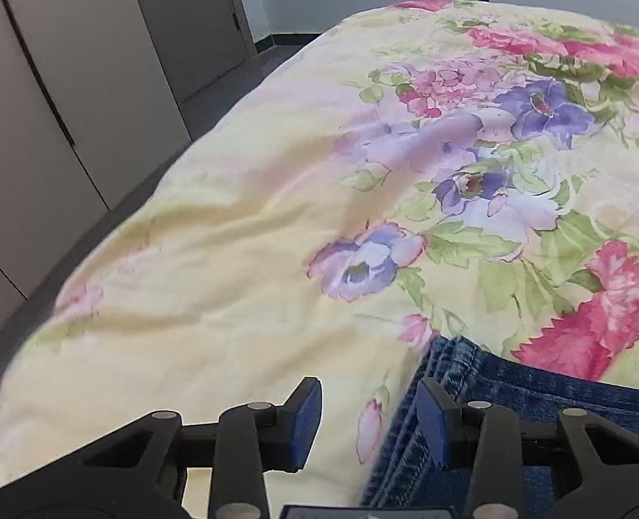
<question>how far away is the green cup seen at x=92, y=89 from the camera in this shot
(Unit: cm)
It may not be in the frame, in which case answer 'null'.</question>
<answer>null</answer>
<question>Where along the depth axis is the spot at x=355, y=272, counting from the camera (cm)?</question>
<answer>Roughly 26.1 cm.</answer>
